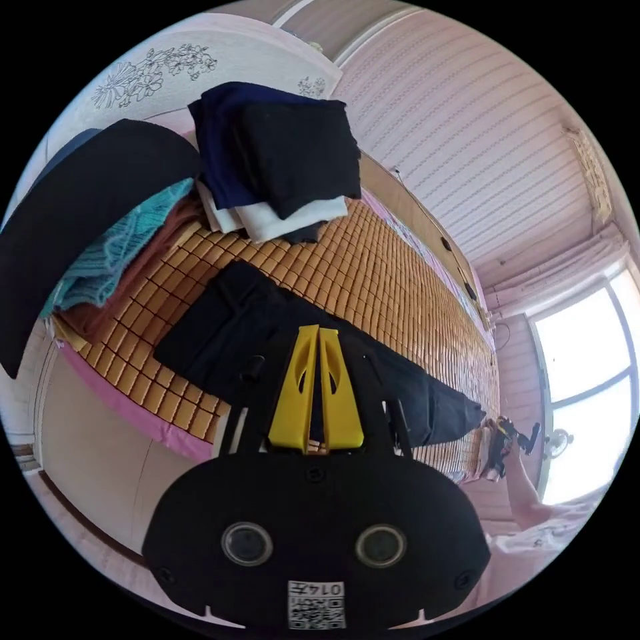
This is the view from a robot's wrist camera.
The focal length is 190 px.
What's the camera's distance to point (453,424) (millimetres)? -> 473 mm
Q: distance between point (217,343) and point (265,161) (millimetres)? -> 257 mm
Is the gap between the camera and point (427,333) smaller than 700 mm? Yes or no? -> yes
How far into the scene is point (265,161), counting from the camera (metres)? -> 0.186 m
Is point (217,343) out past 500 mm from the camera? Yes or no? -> no
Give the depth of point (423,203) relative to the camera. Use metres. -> 1.348 m
